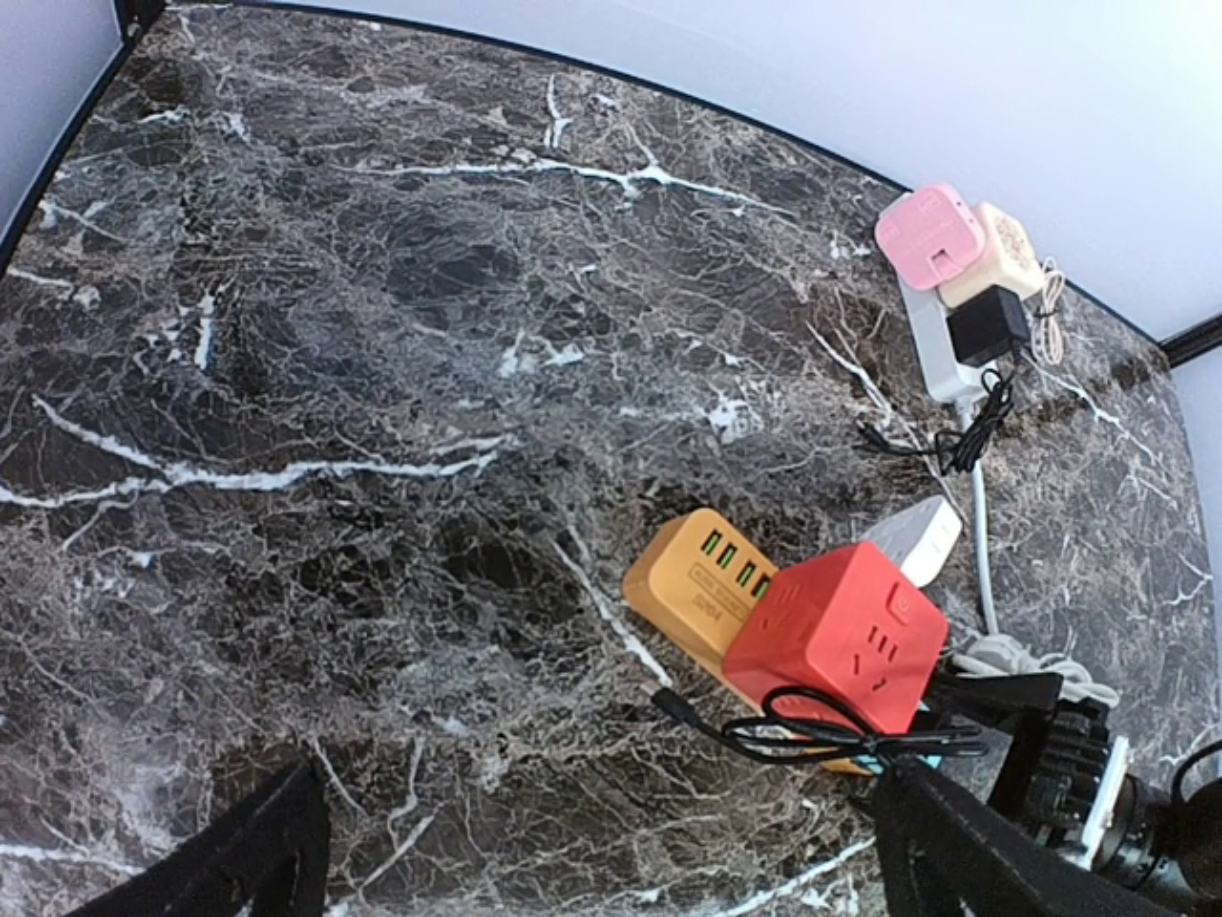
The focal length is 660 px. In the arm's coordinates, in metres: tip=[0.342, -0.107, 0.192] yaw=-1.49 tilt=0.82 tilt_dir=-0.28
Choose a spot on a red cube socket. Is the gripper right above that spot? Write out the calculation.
Red cube socket: at (842, 625)
Spot straight below the gripper: (456, 730)
Gap right in the picture: about 0.123 m
Gap up in the picture: about 0.036 m
Picture right, in the arm's axes = (cos(yaw), sin(yaw)) = (cos(-1.49), sin(-1.49)) = (0.081, -0.997)
Picture up, in the arm's axes = (-sin(yaw), cos(yaw)) = (0.997, 0.081)
Move = gap right * picture right + gap up * picture up = 0.123 * (0.081, -0.997) + 0.036 * (0.997, 0.081) = (0.046, -0.120) m
New position = tip + move = (0.342, -0.107) + (0.046, -0.120) = (0.388, -0.227) m
Length of the move = sqrt(0.046^2 + (-0.120)^2) = 0.129 m
Lined up (within 0.02 m)? 0.129 >= 0.02, so no
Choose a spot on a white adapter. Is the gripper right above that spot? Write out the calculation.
White adapter: at (919, 535)
Spot straight below the gripper: (456, 730)
Gap right in the picture: about 0.181 m
Gap up in the picture: about 0.074 m
Picture right, in the arm's axes = (cos(yaw), sin(yaw)) = (cos(-1.49), sin(-1.49)) = (0.081, -0.997)
Picture up, in the arm's axes = (-sin(yaw), cos(yaw)) = (0.997, 0.081)
Move = gap right * picture right + gap up * picture up = 0.181 * (0.081, -0.997) + 0.074 * (0.997, 0.081) = (0.088, -0.174) m
New position = tip + move = (0.342, -0.107) + (0.088, -0.174) = (0.430, -0.281) m
Length of the move = sqrt(0.088^2 + (-0.174)^2) = 0.195 m
Lined up (within 0.02 m)? 0.195 >= 0.02, so no
